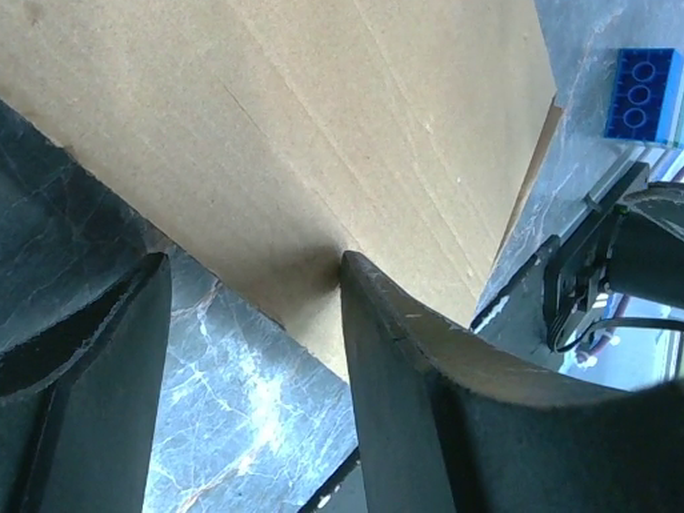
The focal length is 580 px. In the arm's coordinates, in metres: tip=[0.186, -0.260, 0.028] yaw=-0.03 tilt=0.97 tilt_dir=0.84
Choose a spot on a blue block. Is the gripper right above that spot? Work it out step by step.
Blue block: pixel (650, 119)
Where the gripper would land: (253, 266)
Error right in the picture ≈ 0.373 m
Error up in the picture ≈ 0.020 m
Picture right, in the arm's axes = (cos(yaw), sin(yaw)) = (cos(-0.03), sin(-0.03)) = (1.000, -0.030)
Picture up, in the arm's axes = (-sin(yaw), cos(yaw)) = (0.030, 1.000)
Move = error right × picture right + error up × picture up = 0.373 × (1.000, -0.030) + 0.020 × (0.030, 1.000) = (0.374, 0.009) m
Target = tip + move = (0.186, -0.260) + (0.374, 0.009) = (0.560, -0.251) m
Distance to move = √(0.374² + 0.009²) = 0.374 m
Lined up (within 0.02 m)? 0.374 ≥ 0.02, so no
